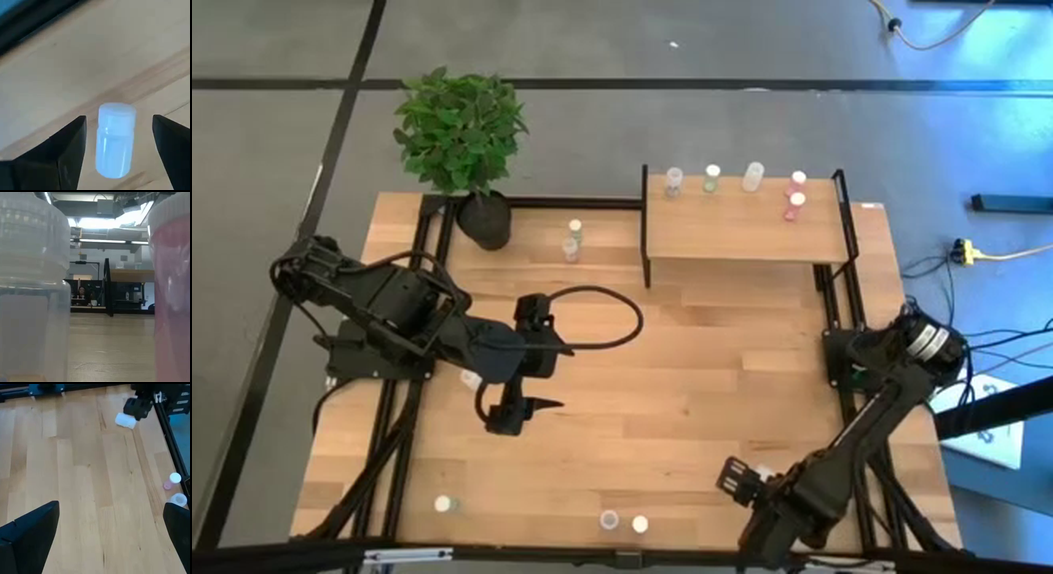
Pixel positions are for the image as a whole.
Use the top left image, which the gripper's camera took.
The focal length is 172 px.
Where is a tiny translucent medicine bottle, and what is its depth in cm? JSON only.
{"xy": [113, 145], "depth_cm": 14.3}
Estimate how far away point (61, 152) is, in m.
0.062
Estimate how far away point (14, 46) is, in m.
0.148
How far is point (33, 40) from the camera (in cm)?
14.7
